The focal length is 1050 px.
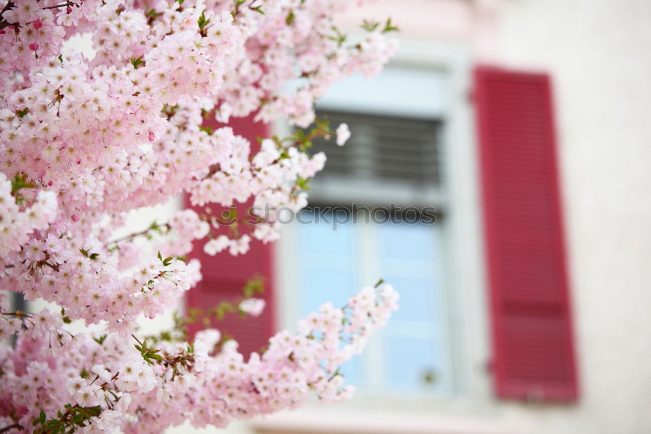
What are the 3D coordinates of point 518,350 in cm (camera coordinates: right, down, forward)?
(111, 76, 603)

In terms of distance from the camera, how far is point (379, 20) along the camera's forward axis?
658 centimetres

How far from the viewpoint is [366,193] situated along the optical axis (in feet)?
21.0

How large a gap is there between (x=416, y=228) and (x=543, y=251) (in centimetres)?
79

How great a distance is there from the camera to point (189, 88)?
2.72m

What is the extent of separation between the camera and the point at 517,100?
260 inches

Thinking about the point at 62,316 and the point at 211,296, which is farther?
the point at 211,296

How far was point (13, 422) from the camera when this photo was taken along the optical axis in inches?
126

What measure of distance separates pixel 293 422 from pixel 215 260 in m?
0.99

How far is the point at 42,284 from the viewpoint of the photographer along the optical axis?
2.82 metres

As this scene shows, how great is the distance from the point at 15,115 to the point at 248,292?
1.50m

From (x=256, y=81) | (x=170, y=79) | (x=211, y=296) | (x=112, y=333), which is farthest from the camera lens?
(x=211, y=296)

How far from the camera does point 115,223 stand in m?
3.64

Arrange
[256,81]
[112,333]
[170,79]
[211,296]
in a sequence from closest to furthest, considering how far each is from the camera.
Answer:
1. [170,79]
2. [112,333]
3. [256,81]
4. [211,296]

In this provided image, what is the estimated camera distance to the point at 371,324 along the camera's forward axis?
3.44 m

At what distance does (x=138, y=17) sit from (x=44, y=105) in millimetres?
586

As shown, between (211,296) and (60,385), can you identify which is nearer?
(60,385)

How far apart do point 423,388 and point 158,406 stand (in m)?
3.09

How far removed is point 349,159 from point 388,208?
386 mm

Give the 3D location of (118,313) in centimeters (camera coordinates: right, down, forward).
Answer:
(-56, 26, 286)

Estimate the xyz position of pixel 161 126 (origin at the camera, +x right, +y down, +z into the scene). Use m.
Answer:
(-0.43, -0.24, 2.75)

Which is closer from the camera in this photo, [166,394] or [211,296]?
[166,394]

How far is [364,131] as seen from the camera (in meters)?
6.54
